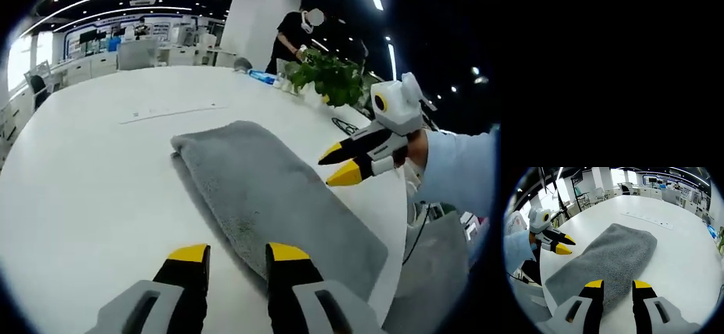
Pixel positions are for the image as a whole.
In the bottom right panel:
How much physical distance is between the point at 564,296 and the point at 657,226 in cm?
42.4

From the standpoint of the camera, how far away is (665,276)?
0.147 m

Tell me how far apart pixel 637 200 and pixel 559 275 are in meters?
0.776

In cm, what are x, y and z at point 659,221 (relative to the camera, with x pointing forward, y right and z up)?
(29.9, 21.2, 13.1)

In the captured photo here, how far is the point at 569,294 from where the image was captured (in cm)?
13.6

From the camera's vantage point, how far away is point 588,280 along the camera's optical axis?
0.162m

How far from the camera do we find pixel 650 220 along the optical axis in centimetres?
31.3

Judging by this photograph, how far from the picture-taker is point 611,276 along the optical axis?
16.1 centimetres

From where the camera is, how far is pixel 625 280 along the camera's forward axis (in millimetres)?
148

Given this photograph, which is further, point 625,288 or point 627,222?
point 627,222

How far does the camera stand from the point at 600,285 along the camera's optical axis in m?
0.088

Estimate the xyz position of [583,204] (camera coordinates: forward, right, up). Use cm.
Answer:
(199.9, -112.2, 148.9)

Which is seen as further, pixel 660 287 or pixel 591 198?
pixel 591 198

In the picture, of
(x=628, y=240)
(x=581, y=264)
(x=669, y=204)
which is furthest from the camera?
(x=669, y=204)

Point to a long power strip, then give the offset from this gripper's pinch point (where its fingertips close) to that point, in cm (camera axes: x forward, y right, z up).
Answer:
[649, 220], offset (18.8, 15.1, 19.3)

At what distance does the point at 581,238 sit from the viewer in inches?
11.87

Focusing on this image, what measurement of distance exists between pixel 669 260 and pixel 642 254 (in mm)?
89

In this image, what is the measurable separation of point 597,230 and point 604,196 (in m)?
3.517
